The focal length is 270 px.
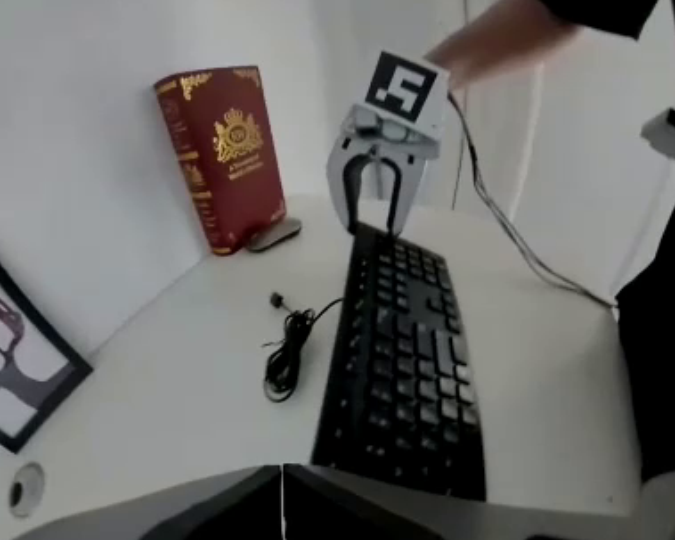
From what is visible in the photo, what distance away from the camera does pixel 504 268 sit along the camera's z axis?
0.359 m

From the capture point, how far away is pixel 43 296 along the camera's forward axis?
0.632ft

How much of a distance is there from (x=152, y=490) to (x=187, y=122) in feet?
1.360

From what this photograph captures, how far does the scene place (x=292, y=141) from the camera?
60.4 cm

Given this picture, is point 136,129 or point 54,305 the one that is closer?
point 54,305

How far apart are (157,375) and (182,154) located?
0.296 meters

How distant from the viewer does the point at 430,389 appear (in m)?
0.185

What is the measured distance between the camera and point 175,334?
0.910 ft

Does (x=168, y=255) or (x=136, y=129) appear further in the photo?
(x=168, y=255)

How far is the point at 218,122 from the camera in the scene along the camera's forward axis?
345 mm

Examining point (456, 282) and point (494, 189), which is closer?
point (456, 282)

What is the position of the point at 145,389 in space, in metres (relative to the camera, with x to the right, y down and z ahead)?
(-0.198, 0.120, 0.213)

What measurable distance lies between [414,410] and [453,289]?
17.4 cm

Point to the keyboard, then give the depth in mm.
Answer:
[405,368], 195 mm

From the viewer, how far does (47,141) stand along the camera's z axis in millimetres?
180

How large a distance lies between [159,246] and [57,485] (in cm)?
33.2

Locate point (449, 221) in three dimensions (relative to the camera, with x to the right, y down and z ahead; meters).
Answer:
(0.192, -0.085, 0.470)

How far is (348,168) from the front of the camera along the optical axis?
312 millimetres
